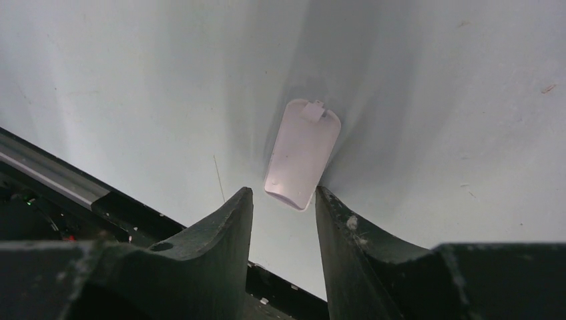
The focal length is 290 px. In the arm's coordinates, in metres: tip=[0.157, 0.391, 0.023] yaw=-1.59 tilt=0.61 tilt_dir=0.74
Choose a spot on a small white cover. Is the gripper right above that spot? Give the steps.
Small white cover: at (309, 128)
Going straight down, the gripper lands at: (289, 188)
Offset right in the image: about 0.010 m
Offset up in the image: about 0.035 m
Image right, in the arm's axes = (cos(yaw), sin(yaw)) = (cos(-1.59), sin(-1.59)) = (-0.019, -1.000)
Image up, in the arm's axes = (-sin(yaw), cos(yaw)) = (1.000, -0.019)
Move = offset right * image right + offset up * image up = 0.010 * (-0.019, -1.000) + 0.035 * (1.000, -0.019) = (0.035, -0.011) m
Target = tip + move = (0.157, 0.391) + (0.035, -0.011) = (0.192, 0.380) m
Distance to move = sqrt(0.035^2 + (-0.011)^2) = 0.037 m
Lined up (within 0.02 m)? 0.037 >= 0.02, so no
